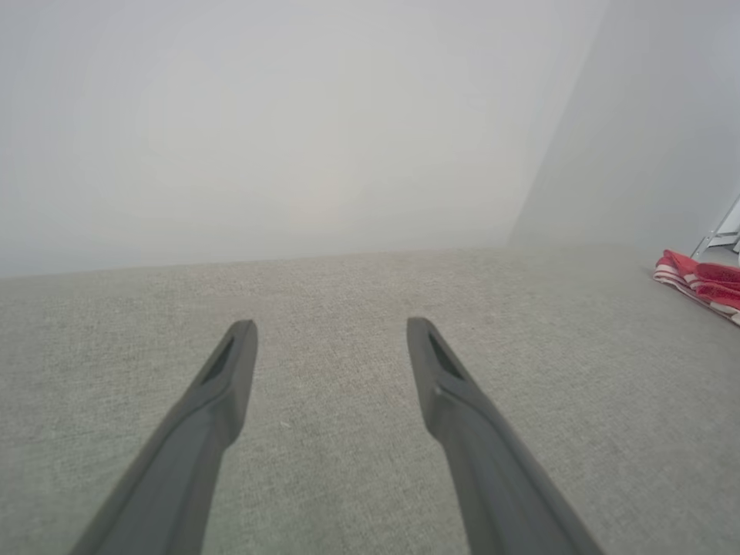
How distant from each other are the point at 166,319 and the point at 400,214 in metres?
0.409

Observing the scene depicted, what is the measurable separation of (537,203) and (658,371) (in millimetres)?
518

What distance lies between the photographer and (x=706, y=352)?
282mm

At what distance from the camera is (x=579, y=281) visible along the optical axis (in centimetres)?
33.9

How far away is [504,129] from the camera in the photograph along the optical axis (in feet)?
1.917

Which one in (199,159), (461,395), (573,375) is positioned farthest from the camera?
(199,159)

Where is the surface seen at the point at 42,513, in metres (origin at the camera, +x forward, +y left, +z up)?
(0.129, 0.123, -0.090)

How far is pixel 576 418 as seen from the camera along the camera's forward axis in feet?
0.686

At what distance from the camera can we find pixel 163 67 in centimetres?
33.0

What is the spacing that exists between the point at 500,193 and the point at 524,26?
24.8 centimetres

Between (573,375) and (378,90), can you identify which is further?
(378,90)

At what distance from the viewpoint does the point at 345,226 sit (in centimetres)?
53.5

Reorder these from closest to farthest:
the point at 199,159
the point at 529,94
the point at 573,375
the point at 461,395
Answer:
the point at 461,395
the point at 573,375
the point at 199,159
the point at 529,94

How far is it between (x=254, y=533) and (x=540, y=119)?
66.0cm

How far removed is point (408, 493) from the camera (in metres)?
0.161

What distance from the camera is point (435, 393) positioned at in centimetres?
7.9

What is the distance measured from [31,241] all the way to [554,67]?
2.328 ft

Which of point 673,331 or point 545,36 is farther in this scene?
point 545,36

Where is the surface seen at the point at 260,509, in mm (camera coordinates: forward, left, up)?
(145, 43, -91)

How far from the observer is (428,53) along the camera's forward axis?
1.486 feet

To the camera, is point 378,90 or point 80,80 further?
point 378,90

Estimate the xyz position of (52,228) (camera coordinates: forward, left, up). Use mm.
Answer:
(355, 326, 50)

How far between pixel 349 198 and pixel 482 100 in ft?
0.764
